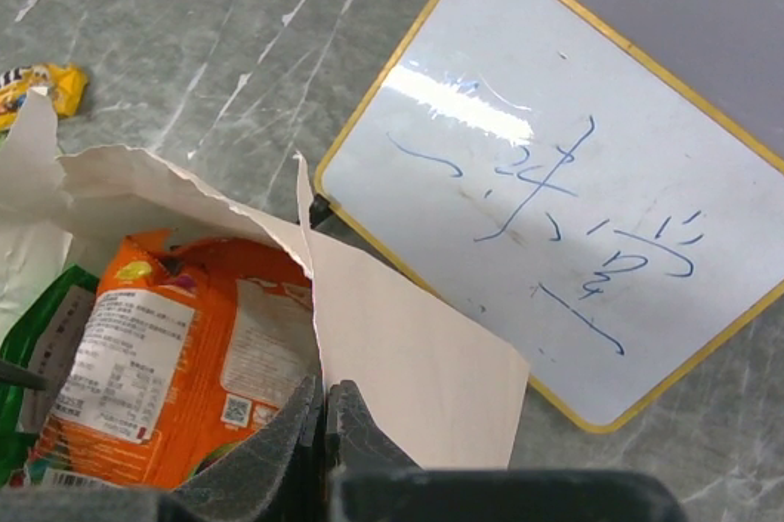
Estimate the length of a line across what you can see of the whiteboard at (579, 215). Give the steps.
Actual size ≈ 29.6 cm
Edge pixels: (386, 68), (732, 332)
Size in pixels = √((732 - 386)² + (332 - 68)²) = 435 px
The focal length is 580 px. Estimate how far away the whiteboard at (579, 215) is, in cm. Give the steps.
Depth = focal length · actual size / size in pixels = 580 · 29.6 / 435 = 39.5 cm
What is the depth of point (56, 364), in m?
0.275
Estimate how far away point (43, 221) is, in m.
0.277
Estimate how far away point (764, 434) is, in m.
0.445
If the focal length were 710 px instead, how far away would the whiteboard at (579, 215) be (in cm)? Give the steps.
Depth = focal length · actual size / size in pixels = 710 · 29.6 / 435 = 48.3 cm
